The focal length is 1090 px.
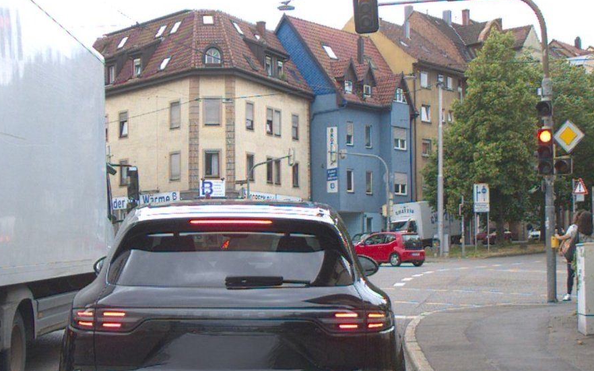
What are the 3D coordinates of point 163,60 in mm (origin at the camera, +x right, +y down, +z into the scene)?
(-8882, -7943, 72348)

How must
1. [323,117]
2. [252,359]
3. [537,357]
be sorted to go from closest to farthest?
[252,359] < [537,357] < [323,117]

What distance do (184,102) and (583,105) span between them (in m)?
25.0

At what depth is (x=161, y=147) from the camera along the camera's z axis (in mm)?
71379

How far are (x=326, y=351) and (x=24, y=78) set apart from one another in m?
4.75

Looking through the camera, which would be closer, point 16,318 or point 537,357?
point 16,318

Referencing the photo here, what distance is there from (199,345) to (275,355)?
0.41 meters

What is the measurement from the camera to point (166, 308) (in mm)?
5584

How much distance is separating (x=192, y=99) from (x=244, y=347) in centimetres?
6422

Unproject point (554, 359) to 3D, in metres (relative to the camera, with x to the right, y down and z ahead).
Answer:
(2.57, 1.66, 11.03)

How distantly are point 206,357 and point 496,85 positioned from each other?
61.4m

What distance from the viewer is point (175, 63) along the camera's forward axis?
71262 millimetres

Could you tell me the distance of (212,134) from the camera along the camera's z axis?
227 feet

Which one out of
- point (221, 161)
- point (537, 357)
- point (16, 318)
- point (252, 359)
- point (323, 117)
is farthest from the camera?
point (323, 117)

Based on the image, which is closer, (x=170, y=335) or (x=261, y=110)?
(x=170, y=335)

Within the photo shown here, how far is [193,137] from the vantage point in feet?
226

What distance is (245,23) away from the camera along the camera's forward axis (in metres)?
77.4

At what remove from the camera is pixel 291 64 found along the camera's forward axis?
3147 inches

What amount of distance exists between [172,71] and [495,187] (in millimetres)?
21608

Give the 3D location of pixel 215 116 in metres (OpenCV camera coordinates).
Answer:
(-5.23, -4.21, 69.24)

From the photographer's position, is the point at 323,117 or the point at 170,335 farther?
the point at 323,117

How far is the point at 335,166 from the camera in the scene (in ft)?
258

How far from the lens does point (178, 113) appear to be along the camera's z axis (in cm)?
7023
